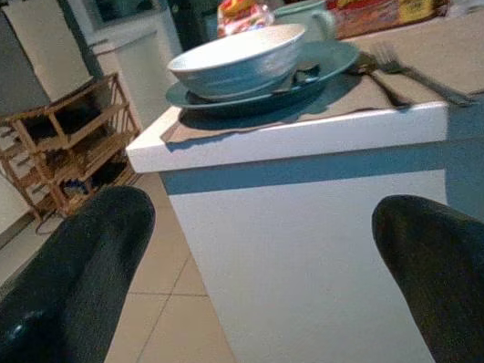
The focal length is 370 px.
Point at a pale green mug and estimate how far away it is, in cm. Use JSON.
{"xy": [308, 16], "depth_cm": 52.4}
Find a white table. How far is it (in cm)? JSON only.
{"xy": [304, 133], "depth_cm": 35.9}
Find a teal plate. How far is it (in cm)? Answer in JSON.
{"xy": [334, 57], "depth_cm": 45.4}
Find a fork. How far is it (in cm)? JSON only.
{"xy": [414, 75], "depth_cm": 38.8}
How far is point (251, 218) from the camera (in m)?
0.451
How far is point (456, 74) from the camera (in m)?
0.365
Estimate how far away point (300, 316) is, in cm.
53.0
